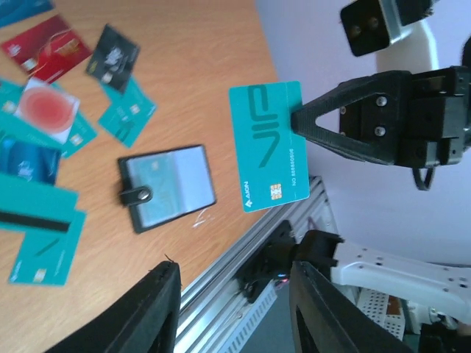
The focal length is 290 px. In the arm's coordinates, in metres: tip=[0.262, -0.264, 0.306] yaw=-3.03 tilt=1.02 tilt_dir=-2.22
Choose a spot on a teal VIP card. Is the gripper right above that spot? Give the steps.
Teal VIP card: at (272, 156)
Spot straight below the gripper: (17, 246)
Offset right in the image ~ 0.088 m
Offset up in the image ~ 0.070 m
Image right, in the arm's axes = (cos(yaw), sin(yaw)) = (cos(-3.03), sin(-3.03)) = (-0.994, -0.111)
Image up, in the arm's axes = (-sin(yaw), cos(yaw)) = (0.111, -0.994)
Move = offset right * image right + offset up * image up = 0.088 * (-0.994, -0.111) + 0.070 * (0.111, -0.994) = (-0.080, -0.079) m
New position = tip + move = (0.262, -0.264) + (-0.080, -0.079) = (0.182, -0.343) m
Distance to move = sqrt((-0.080)**2 + (-0.079)**2) = 0.112 m
Lined up (within 0.02 m)? 0.112 >= 0.02, so no
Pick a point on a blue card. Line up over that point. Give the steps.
Blue card: at (28, 161)
Spot straight below the gripper: (17, 246)
Offset right in the image ~ -0.004 m
Offset up in the image ~ 0.088 m
Image right, in the arm's axes = (cos(yaw), sin(yaw)) = (cos(-3.03), sin(-3.03)) = (-0.994, -0.111)
Image up, in the arm's axes = (-sin(yaw), cos(yaw)) = (0.111, -0.994)
Move = offset right * image right + offset up * image up = -0.004 * (-0.994, -0.111) + 0.088 * (0.111, -0.994) = (0.014, -0.087) m
New position = tip + move = (0.262, -0.264) + (0.014, -0.087) = (0.276, -0.351) m
Distance to move = sqrt(0.014**2 + (-0.087)**2) = 0.088 m
Lined up before the move (within 0.02 m)? 0.088 >= 0.02, so no
